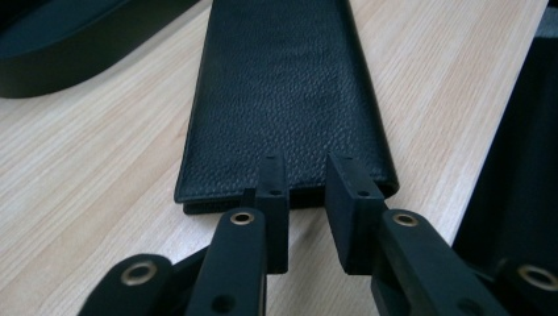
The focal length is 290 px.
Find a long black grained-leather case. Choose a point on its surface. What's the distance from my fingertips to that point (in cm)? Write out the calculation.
Where the fingertips would meet: pixel (303, 177), depth ≈ 11.4 cm
Long black grained-leather case: pixel (286, 99), depth ≈ 14.0 cm
Forward = object depth - fingertip depth = 14.0 - 11.4 = 2.6 cm
Right of the fingertips ≈ -0.6 cm
Down from the fingertips ≈ -3.6 cm
Distance = sqrt(forward^2 + right^2 + down^2) = sqrt(2.6^2 + (-0.6)^2 + (-3.6)^2) = 4.5 cm
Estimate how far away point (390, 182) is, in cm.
11.2
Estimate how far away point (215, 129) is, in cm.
13.2
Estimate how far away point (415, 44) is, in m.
0.174
